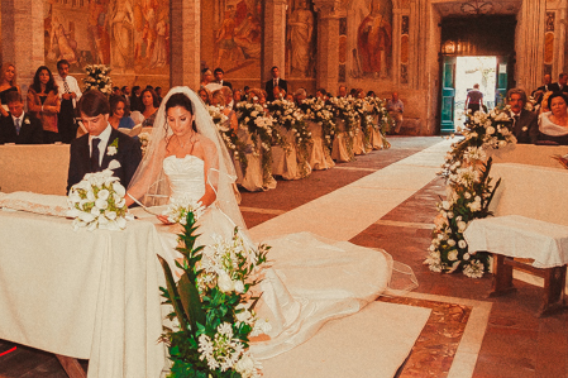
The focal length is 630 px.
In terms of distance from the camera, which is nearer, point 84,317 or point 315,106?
point 84,317

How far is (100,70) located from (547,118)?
615cm

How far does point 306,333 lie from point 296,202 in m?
5.14

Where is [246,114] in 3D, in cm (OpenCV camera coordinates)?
(-63, -123, 1028)

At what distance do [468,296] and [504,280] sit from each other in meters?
0.31

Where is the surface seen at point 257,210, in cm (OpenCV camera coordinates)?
(-37, 29, 853)

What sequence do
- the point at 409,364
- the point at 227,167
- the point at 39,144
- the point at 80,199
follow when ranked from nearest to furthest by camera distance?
the point at 80,199 < the point at 409,364 < the point at 227,167 < the point at 39,144

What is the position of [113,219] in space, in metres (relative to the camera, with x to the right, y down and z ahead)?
(-0.81, 0.14, 2.90)

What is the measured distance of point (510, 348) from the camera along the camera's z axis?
166 inches

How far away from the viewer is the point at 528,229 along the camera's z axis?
490cm

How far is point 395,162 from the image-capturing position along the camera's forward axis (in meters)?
14.4

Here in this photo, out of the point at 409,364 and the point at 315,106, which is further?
the point at 315,106

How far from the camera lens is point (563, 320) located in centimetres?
482

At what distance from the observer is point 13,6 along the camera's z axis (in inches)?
319

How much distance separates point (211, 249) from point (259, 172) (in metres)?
7.28

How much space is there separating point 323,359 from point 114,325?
4.69 feet

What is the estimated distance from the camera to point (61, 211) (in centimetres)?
312

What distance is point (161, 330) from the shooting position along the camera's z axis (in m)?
3.13

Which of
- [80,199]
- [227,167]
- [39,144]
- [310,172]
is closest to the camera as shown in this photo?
[80,199]

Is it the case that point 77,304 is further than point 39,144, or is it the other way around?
point 39,144

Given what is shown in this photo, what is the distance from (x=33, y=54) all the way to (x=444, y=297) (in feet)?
20.9

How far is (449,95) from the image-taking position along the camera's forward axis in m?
22.7

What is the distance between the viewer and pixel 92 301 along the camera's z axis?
2950 mm
